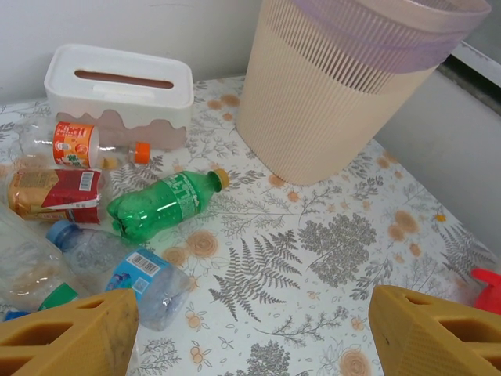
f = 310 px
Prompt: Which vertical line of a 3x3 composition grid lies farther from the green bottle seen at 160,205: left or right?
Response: right

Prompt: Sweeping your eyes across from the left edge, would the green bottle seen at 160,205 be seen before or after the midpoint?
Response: before

